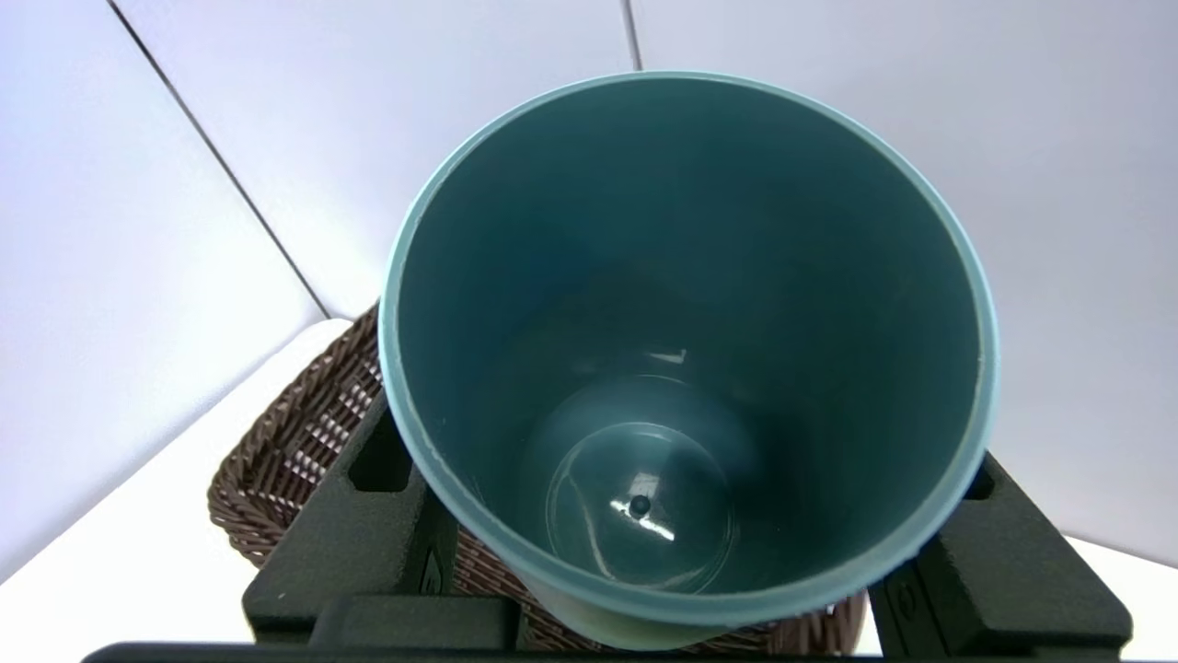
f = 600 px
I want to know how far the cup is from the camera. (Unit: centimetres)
12.7 cm
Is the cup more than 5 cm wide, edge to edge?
yes
